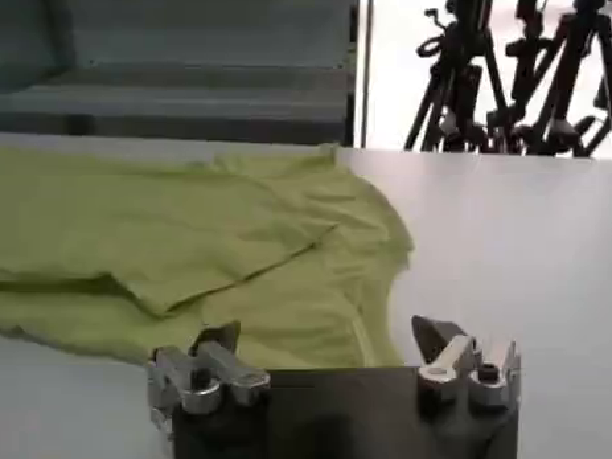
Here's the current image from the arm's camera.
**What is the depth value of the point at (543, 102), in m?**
1.041 metres.

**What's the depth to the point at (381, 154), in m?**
0.535 metres.

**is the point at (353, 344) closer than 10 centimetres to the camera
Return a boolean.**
False

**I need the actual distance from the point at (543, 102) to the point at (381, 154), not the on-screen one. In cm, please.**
73.2 centimetres.

